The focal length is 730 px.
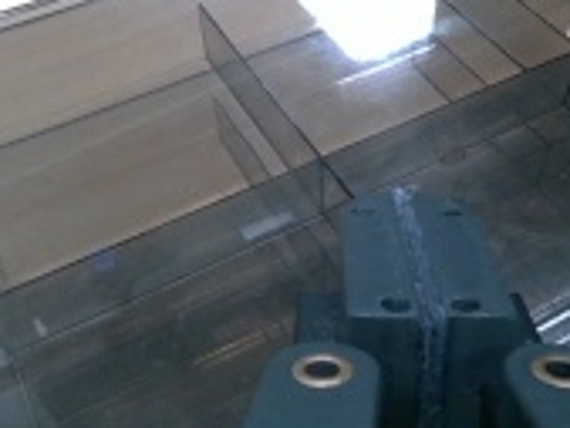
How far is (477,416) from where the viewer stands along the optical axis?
81mm

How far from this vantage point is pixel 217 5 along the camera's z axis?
189 millimetres

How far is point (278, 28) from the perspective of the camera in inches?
7.78

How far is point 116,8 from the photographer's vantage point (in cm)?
17.9

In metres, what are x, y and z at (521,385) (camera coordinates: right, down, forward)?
(0.022, 0.016, 0.068)

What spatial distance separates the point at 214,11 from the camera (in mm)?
189

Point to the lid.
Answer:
(285, 96)

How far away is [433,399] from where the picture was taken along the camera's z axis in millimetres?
82

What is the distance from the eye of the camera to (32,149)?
0.598 feet

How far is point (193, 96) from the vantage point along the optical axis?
195 millimetres

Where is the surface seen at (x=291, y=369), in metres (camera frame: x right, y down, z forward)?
(0.001, 0.015, 0.073)
